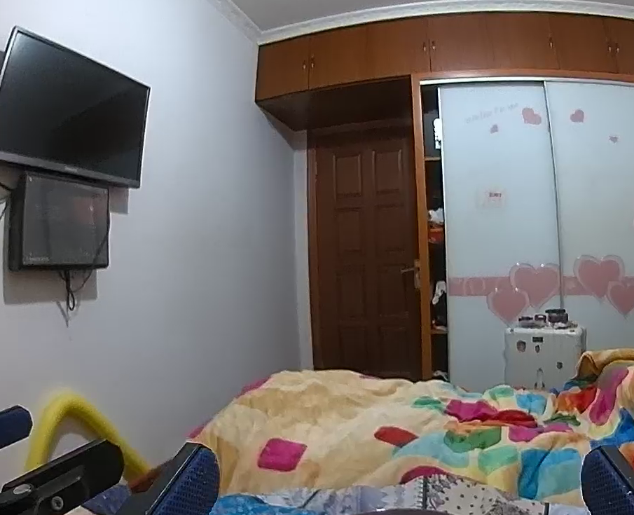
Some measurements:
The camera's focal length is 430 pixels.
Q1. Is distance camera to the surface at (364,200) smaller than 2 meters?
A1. No.

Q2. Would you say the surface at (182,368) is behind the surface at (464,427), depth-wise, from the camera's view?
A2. Yes.

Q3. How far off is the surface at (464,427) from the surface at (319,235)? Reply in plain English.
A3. ~2.33 meters

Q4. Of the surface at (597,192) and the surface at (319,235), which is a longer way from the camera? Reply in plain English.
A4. My answer is the surface at (319,235).

